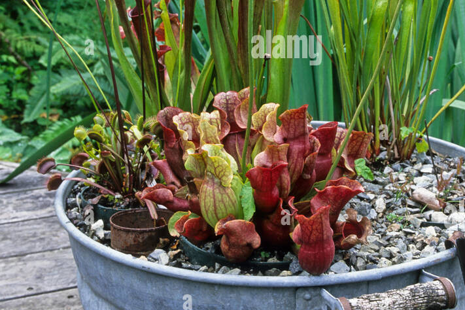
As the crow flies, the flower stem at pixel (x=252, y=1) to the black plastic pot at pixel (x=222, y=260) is 30 centimetres.
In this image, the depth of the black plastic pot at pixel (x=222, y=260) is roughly 97 centimetres.
